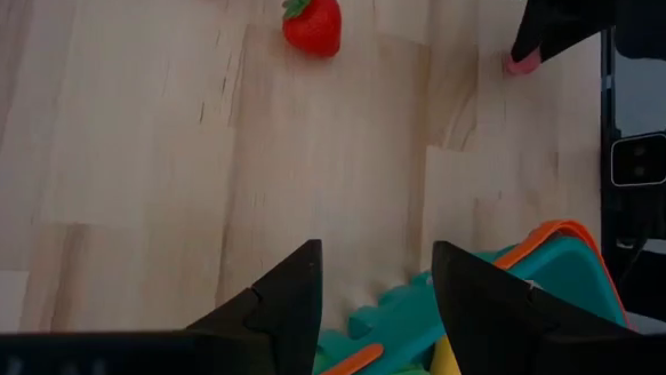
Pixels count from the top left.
what depth is point [329, 241] at
Measure in cm. -> 25
Distance of point [434, 23] from camera < 39 centimetres? True or false? -> true
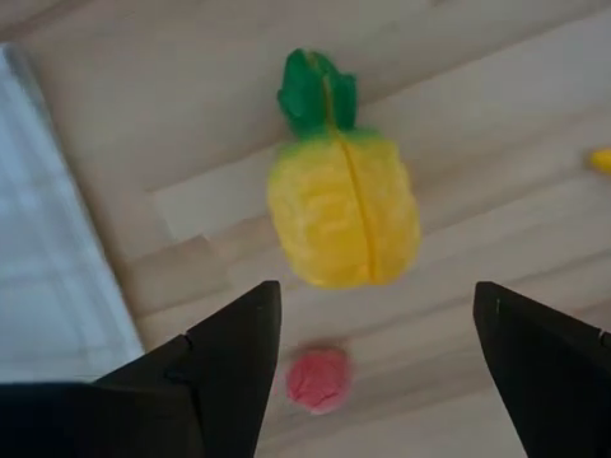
what depth is point [325, 417] at
Measure in cm. -> 20
Distance of point [203, 195] from camera < 42 centimetres? True or false? -> true
